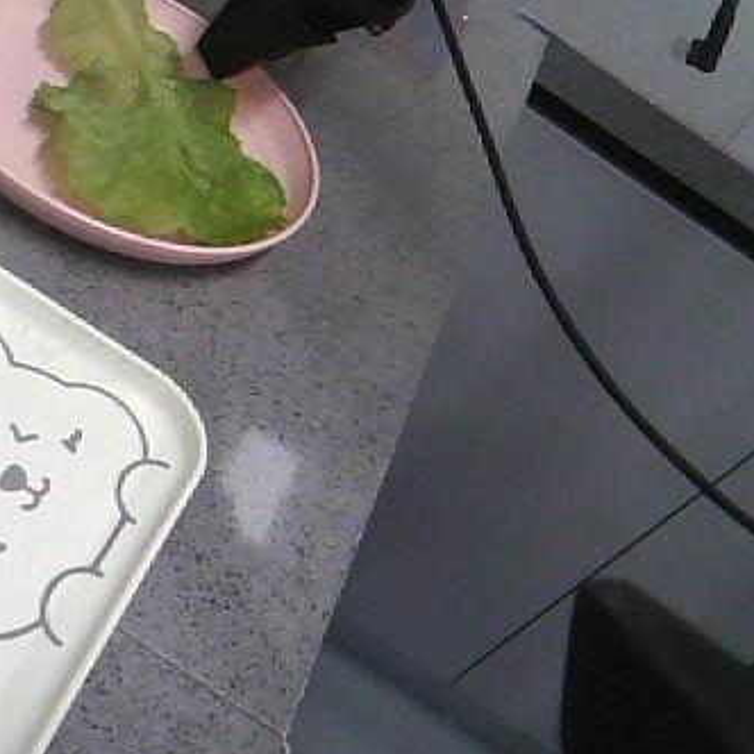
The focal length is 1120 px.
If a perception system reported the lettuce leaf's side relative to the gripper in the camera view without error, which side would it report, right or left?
Left.
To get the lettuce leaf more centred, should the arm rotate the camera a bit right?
No.
